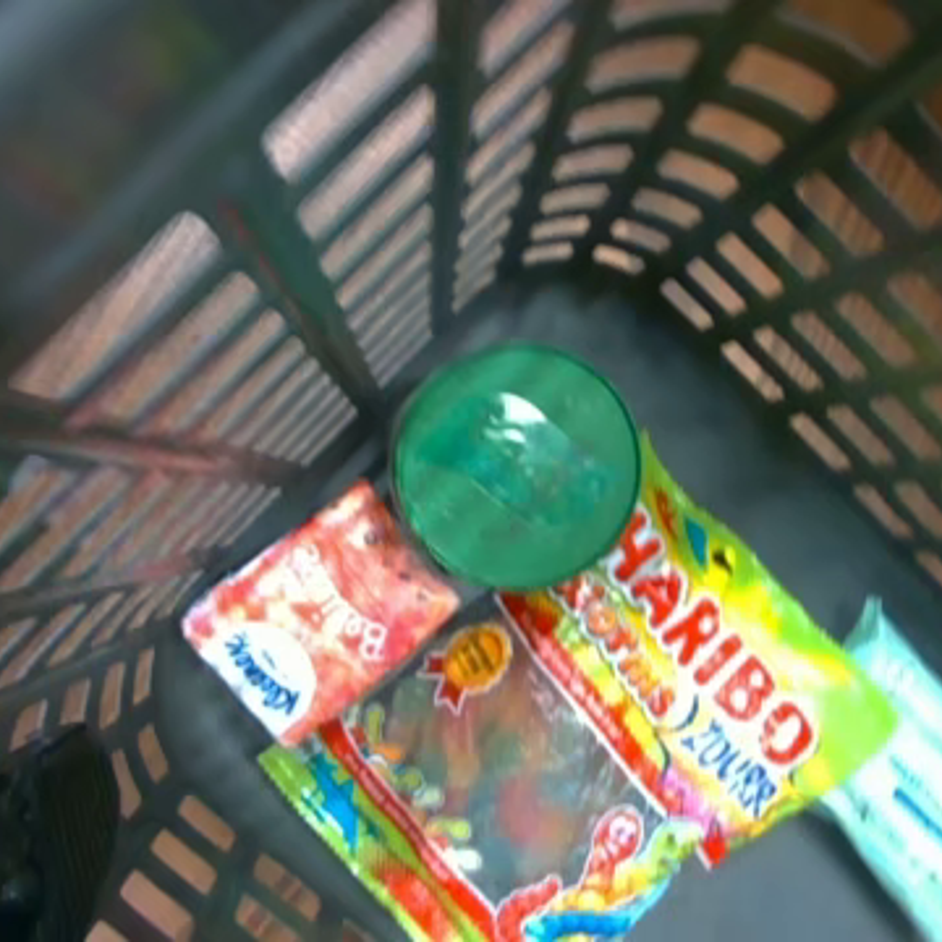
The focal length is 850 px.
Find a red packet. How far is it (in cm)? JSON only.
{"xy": [317, 618], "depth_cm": 26.6}
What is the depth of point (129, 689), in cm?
25.2
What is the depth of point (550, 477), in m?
0.223
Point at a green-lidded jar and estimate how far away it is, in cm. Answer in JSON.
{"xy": [514, 461], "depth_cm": 22.1}
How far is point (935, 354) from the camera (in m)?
0.220
